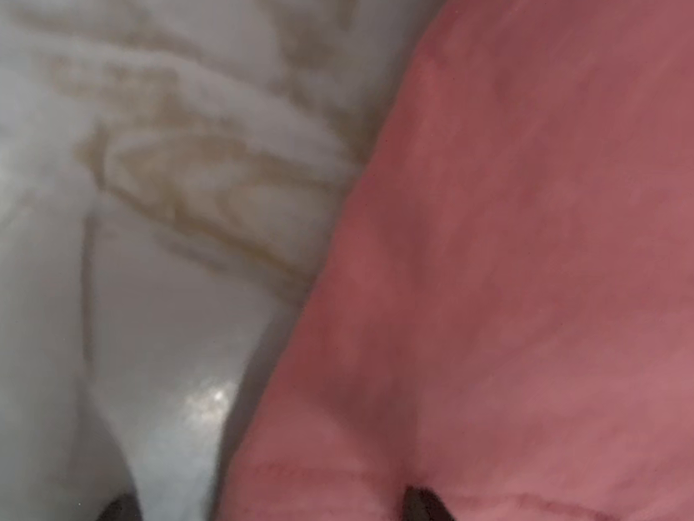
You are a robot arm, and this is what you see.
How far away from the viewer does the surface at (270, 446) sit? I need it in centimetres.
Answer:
9.5
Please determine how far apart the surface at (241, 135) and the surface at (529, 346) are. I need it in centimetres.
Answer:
5.7
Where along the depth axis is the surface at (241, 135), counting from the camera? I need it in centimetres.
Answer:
7.3
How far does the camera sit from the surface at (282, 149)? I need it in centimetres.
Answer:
7.5
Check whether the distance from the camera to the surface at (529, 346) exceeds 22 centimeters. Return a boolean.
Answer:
false
